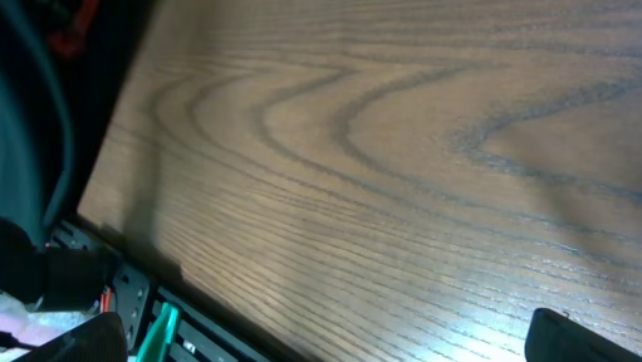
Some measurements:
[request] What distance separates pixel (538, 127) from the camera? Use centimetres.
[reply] Roughly 20.7 cm.
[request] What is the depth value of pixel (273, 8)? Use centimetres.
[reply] Somewhere near 37.3 cm.
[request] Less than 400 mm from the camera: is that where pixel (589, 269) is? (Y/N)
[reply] Y
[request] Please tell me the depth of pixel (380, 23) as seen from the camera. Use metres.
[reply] Roughly 0.289 m from the viewpoint.
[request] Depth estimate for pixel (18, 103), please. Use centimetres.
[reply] About 51.1 cm from the camera.
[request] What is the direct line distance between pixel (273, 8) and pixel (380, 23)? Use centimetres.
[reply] Roughly 12.8 cm.
